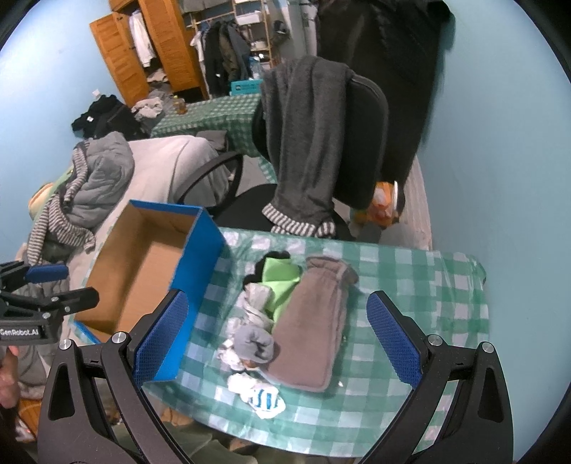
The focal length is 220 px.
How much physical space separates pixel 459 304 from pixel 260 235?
42.8cm

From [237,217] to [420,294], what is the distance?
61.9cm

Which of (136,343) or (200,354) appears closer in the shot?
(136,343)

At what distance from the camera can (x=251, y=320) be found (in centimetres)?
31.8

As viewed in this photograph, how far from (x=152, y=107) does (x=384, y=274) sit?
90.51 inches

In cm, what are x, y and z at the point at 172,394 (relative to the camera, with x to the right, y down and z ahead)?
(-19.2, 30.3, 29.1)

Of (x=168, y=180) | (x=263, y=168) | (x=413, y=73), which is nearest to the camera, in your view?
(x=413, y=73)

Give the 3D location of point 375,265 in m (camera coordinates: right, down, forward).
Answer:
(0.182, 0.062, 0.374)

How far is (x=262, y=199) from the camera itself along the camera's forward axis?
79.8cm

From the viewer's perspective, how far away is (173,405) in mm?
278

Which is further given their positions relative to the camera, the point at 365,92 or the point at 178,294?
the point at 365,92

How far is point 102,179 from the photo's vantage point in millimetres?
885

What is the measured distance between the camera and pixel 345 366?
291 mm

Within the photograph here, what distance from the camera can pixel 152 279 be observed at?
43.0 centimetres

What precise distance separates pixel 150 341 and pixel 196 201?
1.246 metres

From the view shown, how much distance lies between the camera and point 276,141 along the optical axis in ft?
2.150

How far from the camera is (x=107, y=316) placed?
37.6 cm

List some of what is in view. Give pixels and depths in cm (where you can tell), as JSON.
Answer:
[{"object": "long brown sock", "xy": [314, 321], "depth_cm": 30.0}, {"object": "patterned grey-white cloth", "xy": [255, 303], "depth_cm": 32.9}, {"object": "white-and-blue striped sock", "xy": [262, 394], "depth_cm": 24.9}, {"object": "wooden wardrobe", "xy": [153, 54]}, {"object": "green cloth", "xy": [280, 282], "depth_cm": 35.8}, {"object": "green checked table", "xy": [428, 286], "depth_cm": 32.8}]
